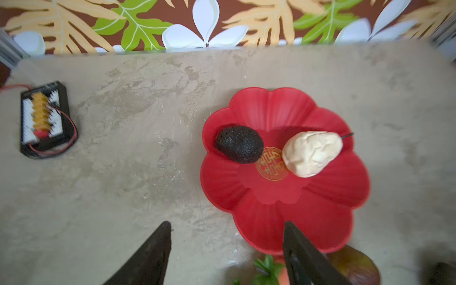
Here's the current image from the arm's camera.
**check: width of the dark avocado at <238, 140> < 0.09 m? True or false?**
True

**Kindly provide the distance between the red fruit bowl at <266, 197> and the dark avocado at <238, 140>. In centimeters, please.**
It's about 10.1 cm.

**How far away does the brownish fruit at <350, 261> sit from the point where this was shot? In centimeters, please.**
Roughly 19.8 cm from the viewpoint.

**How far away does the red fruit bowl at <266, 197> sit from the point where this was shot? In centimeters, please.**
It's roughly 26.3 cm from the lens.

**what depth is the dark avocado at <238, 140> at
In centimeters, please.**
I'd say 24.3 cm.

